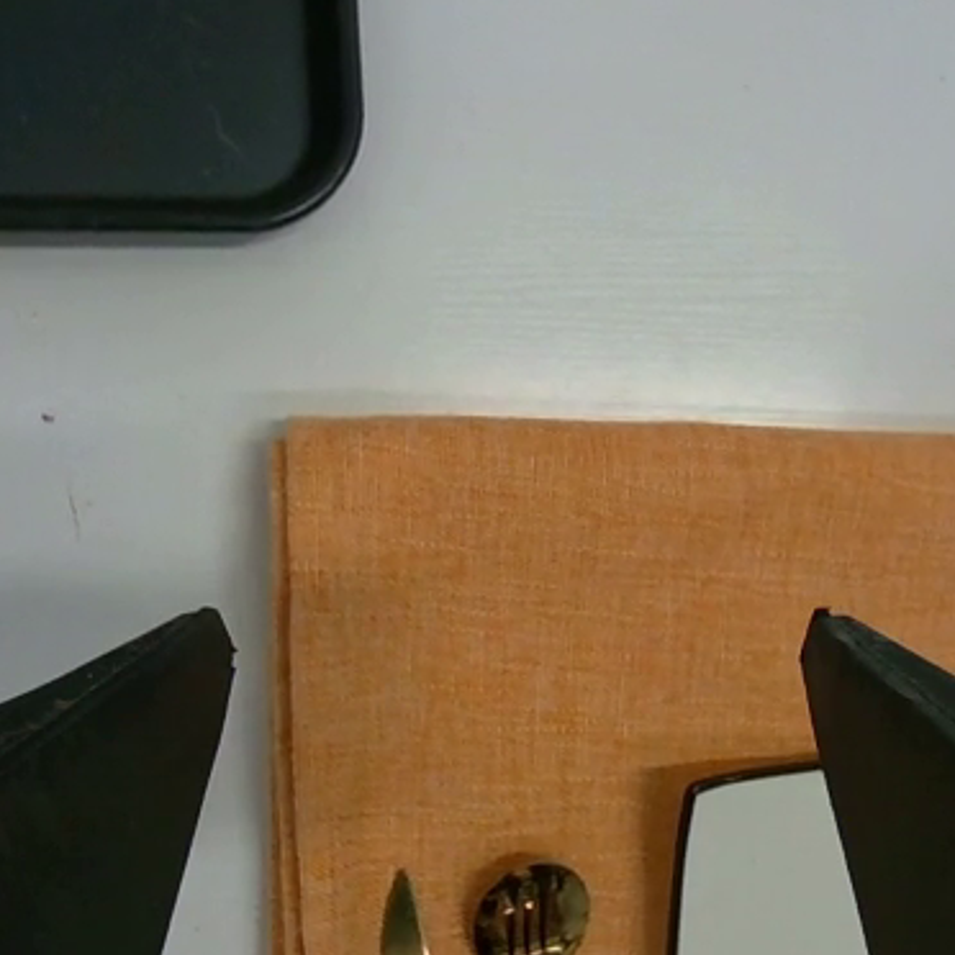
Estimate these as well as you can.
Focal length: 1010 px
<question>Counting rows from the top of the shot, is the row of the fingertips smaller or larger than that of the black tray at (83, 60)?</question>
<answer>Larger.</answer>
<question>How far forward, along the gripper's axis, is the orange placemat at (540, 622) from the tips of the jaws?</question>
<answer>0.102 metres.</answer>
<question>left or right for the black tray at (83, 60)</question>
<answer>Left.</answer>
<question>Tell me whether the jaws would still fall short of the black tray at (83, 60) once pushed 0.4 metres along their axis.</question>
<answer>No.</answer>
